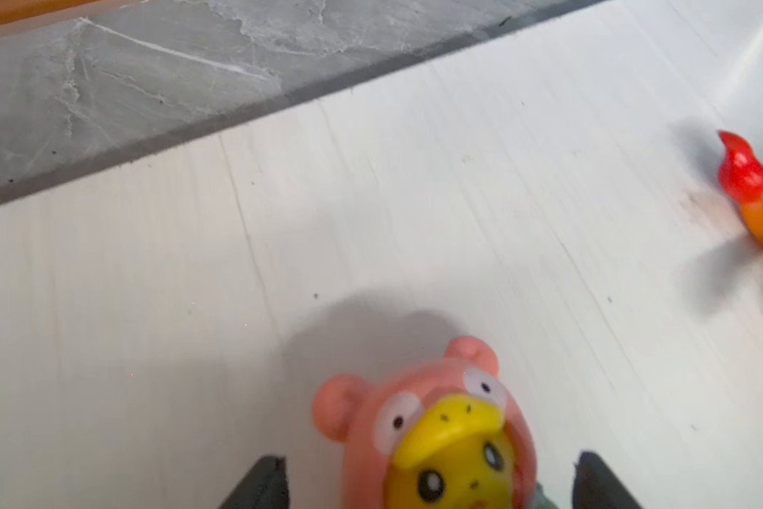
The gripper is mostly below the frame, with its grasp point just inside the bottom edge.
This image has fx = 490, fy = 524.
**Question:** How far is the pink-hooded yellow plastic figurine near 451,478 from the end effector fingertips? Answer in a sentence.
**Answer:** The pink-hooded yellow plastic figurine near 451,478 sits 0.4 in from the gripper's fingertips.

